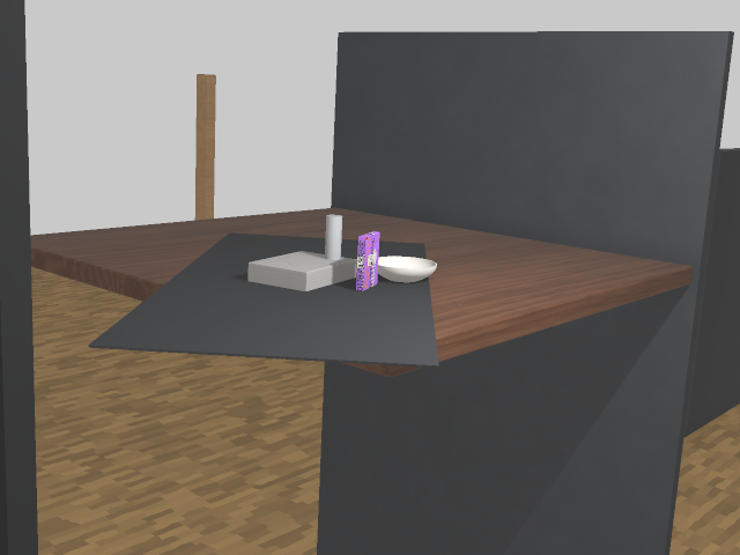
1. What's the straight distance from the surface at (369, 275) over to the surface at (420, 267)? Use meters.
0.11
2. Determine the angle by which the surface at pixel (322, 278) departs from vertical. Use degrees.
0
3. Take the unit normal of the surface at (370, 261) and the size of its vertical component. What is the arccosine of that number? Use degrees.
90
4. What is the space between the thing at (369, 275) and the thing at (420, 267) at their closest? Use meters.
0.01
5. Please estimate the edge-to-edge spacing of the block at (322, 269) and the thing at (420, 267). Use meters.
0.02
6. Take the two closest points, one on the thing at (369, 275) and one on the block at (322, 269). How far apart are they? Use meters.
0.03
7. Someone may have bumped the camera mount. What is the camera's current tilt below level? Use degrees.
11
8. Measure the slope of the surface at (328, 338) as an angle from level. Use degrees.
0
